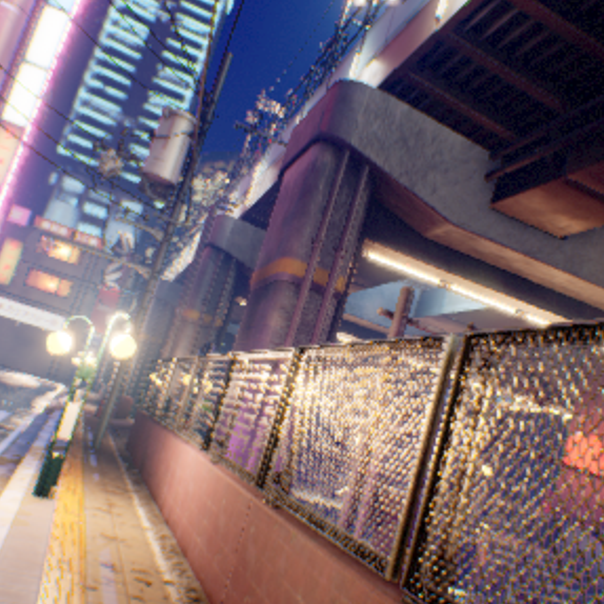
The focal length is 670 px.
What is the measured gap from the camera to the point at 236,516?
5751mm

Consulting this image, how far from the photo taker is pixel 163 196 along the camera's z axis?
16899mm

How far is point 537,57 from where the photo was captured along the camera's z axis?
501 inches

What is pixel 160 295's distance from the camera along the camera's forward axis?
160ft

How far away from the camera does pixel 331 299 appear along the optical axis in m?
14.6

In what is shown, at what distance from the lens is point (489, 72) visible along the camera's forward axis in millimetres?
13129

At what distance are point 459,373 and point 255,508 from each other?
2.86m

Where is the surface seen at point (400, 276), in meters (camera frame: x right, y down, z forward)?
(3.57, -0.88, 24.10)

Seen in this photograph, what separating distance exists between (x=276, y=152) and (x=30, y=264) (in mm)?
39842

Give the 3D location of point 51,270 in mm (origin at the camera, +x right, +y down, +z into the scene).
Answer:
(-21323, -2634, 58141)

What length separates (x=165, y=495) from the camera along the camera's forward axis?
9322 mm

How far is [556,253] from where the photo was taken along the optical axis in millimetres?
16101

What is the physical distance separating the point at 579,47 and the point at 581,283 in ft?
21.8

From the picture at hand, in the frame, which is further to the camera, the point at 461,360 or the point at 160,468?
the point at 160,468

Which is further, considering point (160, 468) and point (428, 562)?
point (160, 468)

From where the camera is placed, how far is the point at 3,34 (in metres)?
34.5

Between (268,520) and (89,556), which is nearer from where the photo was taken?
(268,520)

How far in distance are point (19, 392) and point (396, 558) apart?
29636mm

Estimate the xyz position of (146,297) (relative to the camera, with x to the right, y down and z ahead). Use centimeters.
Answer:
(-359, -8, 1572)

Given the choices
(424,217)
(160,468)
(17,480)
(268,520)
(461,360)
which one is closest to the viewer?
(461,360)

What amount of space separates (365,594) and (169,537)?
16.5 feet

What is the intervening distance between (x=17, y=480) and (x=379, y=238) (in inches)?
399

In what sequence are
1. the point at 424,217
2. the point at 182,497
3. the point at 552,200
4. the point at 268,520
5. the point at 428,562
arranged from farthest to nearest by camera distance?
the point at 424,217
the point at 552,200
the point at 182,497
the point at 268,520
the point at 428,562
